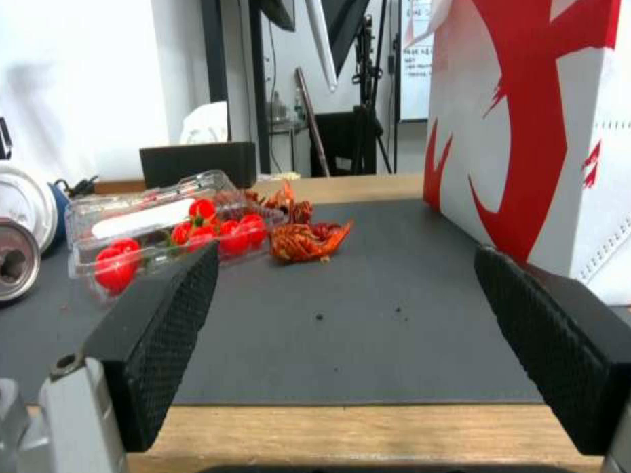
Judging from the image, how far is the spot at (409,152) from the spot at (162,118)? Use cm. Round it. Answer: The distance is about 229 cm.
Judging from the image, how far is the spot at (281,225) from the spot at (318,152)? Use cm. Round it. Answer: The distance is about 240 cm.
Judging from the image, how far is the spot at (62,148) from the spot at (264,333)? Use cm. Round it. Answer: The distance is about 88 cm.
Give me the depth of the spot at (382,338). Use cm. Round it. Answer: Around 23 cm.
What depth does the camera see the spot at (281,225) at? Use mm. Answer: 366 mm, roughly.
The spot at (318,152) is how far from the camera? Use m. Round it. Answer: 2.71 m or so.
